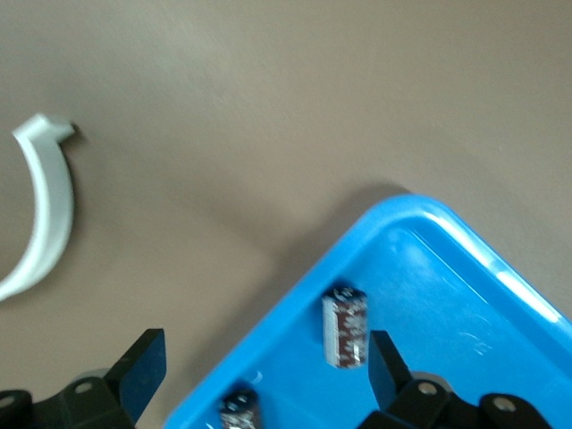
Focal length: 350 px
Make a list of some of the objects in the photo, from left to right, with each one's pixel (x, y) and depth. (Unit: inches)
1. white curved plastic piece: [39, 138], 9.0 in
2. small cylindrical battery: [240, 409], 9.5 in
3. small cylindrical battery: [344, 307], 8.7 in
4. blue plastic tray: [453, 309], 9.5 in

